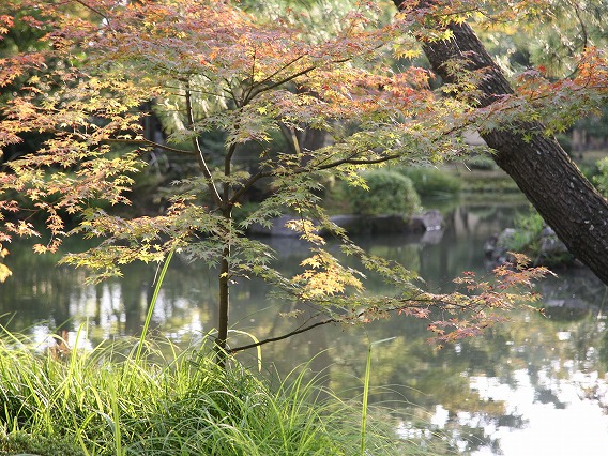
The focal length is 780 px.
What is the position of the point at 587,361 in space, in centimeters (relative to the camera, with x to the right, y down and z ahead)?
(204, 96, 558)

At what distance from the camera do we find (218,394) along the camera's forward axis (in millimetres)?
3040

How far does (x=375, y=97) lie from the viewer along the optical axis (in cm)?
315

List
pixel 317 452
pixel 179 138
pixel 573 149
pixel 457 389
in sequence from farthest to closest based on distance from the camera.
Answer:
pixel 573 149, pixel 457 389, pixel 179 138, pixel 317 452

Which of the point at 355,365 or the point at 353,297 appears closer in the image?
the point at 353,297

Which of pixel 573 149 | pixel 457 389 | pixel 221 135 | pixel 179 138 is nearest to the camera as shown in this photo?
pixel 179 138

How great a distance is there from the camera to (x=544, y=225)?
9.57 metres

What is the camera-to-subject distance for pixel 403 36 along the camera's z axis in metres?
3.22

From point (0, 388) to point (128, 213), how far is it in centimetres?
1100

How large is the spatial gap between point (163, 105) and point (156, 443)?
1699 millimetres

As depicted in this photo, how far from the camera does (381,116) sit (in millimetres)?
3085

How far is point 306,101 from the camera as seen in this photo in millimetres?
3100

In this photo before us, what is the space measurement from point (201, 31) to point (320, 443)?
1679 millimetres

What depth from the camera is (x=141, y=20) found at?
3313mm

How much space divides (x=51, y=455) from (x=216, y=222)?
112cm

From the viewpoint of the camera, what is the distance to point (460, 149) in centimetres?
295

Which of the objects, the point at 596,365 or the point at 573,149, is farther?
the point at 573,149

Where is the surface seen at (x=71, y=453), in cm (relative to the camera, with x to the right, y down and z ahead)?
(-71, 68, 236)

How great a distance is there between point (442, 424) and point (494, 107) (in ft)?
6.70

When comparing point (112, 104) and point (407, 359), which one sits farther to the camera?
point (407, 359)

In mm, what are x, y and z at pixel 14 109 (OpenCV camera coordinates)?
(-1199, -490, 3222)

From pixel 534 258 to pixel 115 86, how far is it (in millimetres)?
6913

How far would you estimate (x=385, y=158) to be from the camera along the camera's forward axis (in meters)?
3.06
